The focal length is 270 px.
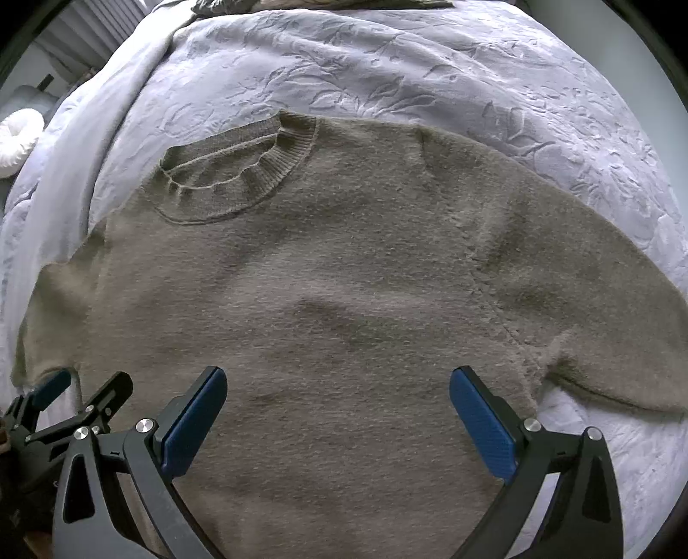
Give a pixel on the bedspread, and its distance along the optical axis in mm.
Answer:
(430, 77), 154 mm

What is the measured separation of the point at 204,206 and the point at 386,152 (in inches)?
5.52

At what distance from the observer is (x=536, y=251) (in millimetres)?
131

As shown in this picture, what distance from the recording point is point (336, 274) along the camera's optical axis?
0.492 feet

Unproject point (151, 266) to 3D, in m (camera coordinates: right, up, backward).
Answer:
(-0.154, 0.020, -0.176)

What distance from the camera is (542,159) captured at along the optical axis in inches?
5.40

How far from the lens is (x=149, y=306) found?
16.6 cm

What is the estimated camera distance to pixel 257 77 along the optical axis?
7.41 inches

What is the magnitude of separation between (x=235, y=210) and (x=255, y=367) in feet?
0.357

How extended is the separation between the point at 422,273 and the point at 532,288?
0.074 meters

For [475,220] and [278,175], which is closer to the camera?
[475,220]

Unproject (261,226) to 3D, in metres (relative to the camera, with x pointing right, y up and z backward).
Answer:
(-0.051, 0.042, -0.165)

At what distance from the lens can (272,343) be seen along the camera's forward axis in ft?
0.479

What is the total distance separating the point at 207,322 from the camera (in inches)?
6.11

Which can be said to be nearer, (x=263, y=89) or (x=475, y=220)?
(x=475, y=220)

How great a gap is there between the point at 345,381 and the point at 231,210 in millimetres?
138

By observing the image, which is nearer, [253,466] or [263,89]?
[253,466]

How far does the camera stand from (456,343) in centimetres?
13.4
